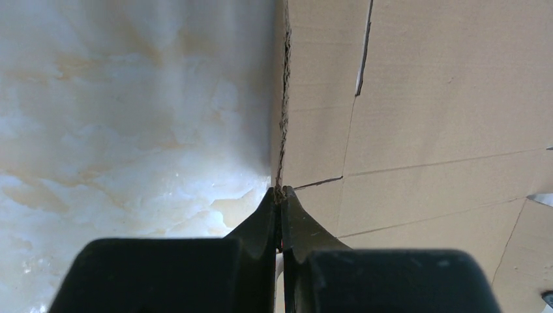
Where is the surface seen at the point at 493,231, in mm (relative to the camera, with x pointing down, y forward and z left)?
(89, 331, -253)

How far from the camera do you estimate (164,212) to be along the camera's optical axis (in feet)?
0.578

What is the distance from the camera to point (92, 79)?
0.136 meters

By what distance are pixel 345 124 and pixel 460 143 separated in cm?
12.8

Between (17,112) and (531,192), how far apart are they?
467 millimetres

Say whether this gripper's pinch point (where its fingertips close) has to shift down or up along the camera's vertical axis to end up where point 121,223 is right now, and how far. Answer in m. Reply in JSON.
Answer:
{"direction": "down", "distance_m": 0.021}

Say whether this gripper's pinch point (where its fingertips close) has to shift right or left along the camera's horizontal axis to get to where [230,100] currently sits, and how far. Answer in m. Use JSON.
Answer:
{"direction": "left", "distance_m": 0.030}

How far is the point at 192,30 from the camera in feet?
0.472

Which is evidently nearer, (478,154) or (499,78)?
(499,78)

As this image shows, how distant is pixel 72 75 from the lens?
0.436 ft

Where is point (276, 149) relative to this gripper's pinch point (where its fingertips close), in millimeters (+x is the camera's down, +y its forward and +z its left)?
(-24, 38, 3)

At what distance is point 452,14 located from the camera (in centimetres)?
19.6

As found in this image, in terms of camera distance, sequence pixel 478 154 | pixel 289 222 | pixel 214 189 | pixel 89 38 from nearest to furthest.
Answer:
1. pixel 289 222
2. pixel 89 38
3. pixel 214 189
4. pixel 478 154

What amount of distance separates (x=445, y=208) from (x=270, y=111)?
0.215 meters

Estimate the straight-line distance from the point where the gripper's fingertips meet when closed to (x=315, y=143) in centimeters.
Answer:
5.9

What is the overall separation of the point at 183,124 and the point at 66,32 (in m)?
0.066

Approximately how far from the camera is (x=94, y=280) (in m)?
0.031

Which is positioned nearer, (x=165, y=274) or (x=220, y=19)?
(x=165, y=274)

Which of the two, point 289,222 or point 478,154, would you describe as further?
point 478,154

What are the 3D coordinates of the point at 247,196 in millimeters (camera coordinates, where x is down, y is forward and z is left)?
(27, 194, 23)

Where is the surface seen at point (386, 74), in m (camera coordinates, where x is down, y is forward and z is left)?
(-0.057, 0.195, -0.073)

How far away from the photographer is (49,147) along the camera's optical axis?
14.1 cm

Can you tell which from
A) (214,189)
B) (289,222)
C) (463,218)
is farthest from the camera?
(463,218)

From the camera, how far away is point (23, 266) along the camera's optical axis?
15.8 centimetres

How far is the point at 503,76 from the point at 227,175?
245 mm

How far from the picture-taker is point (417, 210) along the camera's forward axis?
0.264m

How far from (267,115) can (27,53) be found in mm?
118
